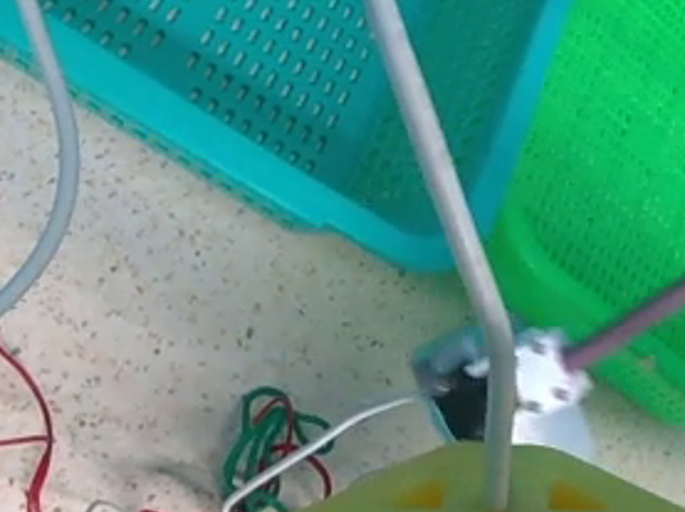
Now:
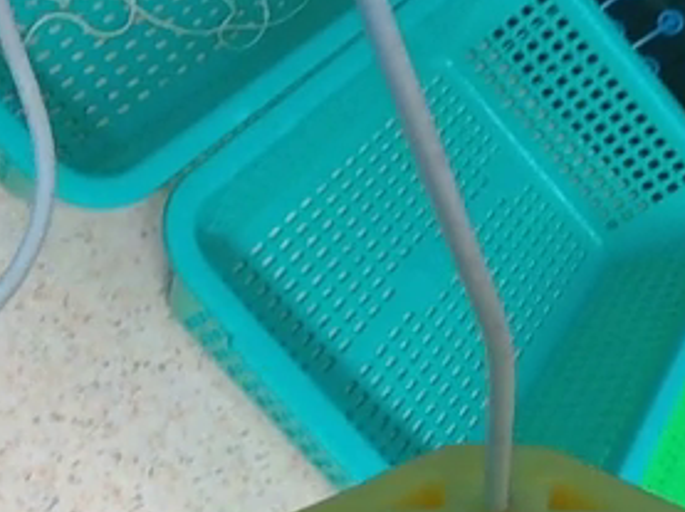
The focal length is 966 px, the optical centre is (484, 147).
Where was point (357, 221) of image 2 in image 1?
out of view
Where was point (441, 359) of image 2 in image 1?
[303, 12]
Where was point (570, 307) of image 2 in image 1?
out of view
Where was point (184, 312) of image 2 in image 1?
out of view
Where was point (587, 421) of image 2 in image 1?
[479, 39]
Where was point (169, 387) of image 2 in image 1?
out of view
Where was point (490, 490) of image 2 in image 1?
on the gripper
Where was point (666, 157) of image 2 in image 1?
out of view
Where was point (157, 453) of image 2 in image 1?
out of view
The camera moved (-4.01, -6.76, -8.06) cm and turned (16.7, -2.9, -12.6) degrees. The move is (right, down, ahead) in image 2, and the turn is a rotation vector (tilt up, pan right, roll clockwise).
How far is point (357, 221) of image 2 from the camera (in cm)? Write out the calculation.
Same point in image 1: out of view, so can't triangulate
Estimated depth ≈ 58.2 cm
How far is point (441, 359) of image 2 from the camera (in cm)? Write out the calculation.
Same point in image 1: (303, 12)
Lens distortion: small
With the camera's turn undone = (303, 12) rotated by (-16.7, 2.9, 12.6) degrees = (356, 263)
Disparity in y = 263 - 359 = -96 px
Pixels from centre = 263 - 147 = 116 px
Depth = (focal length × move down - pixels from centre × move ahead) / disparity = (966 × (-6.76) - 116 × (-8.06)) / (-96) = (-6530.16 - (-934.96)) / (-96) = -5595.2 / (-96) = 58.3 cm
